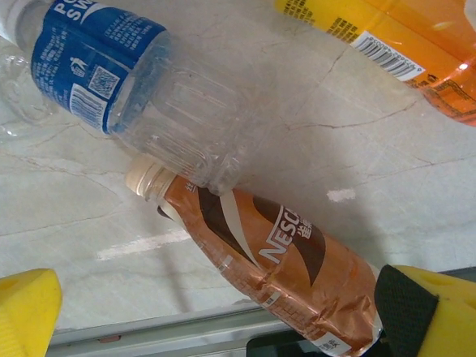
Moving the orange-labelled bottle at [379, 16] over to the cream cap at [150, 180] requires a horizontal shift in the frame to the left.
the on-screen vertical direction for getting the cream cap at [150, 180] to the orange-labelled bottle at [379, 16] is up
